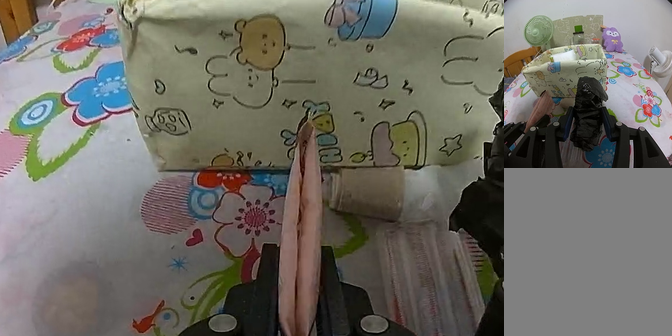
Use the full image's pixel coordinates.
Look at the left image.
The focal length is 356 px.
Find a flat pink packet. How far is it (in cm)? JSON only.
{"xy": [303, 239], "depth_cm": 9.8}
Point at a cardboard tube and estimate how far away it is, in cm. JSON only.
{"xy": [367, 193], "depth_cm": 17.0}
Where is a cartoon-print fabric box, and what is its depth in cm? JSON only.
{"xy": [325, 72], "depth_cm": 14.4}
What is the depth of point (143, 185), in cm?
18.2
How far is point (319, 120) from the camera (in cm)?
16.3
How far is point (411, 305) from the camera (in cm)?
13.7
